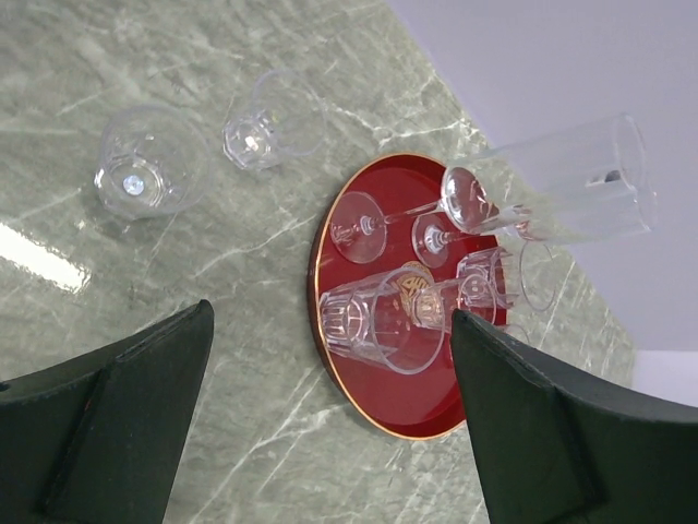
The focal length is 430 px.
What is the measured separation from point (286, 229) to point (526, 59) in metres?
0.362

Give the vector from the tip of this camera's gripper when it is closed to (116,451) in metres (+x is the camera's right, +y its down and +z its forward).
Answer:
(-0.043, 0.022, -0.060)

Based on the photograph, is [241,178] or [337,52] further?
[337,52]

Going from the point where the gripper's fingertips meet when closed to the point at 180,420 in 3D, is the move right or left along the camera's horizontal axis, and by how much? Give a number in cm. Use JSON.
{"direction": "left", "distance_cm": 4.2}

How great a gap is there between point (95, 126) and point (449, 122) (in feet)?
1.365

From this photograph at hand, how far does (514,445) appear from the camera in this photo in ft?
0.300

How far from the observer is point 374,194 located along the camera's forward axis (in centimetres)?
45.0

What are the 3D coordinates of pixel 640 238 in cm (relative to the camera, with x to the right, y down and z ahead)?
(46.2, -4.1, 66.5)

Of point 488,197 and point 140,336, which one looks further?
point 488,197

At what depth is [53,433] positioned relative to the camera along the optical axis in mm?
70

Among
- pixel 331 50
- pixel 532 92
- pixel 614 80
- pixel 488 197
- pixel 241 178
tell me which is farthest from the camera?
pixel 532 92

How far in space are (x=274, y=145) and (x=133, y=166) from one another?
0.391 ft

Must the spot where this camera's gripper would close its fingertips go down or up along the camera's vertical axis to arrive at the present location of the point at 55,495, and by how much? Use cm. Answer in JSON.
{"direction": "down", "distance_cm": 2.1}

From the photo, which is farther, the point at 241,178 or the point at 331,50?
the point at 331,50

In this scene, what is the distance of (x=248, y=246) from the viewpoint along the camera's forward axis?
35.7 centimetres

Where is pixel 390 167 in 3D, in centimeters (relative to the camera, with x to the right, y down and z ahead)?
(4.7, -10.6, 46.6)

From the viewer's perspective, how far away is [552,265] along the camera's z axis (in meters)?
0.699

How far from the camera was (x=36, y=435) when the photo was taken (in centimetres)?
6.7

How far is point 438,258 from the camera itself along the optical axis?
0.504 meters

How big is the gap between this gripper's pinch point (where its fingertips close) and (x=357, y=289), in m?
0.215

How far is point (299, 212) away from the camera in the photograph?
0.393m

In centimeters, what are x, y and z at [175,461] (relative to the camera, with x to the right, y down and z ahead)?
(-4.9, 5.5, 11.9)

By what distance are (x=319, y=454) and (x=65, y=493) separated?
33.3cm

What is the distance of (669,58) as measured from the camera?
44.6 cm

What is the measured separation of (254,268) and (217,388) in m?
0.100

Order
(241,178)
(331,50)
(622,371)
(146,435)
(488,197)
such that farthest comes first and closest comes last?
1. (622,371)
2. (331,50)
3. (241,178)
4. (488,197)
5. (146,435)

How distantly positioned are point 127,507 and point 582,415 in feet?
0.311
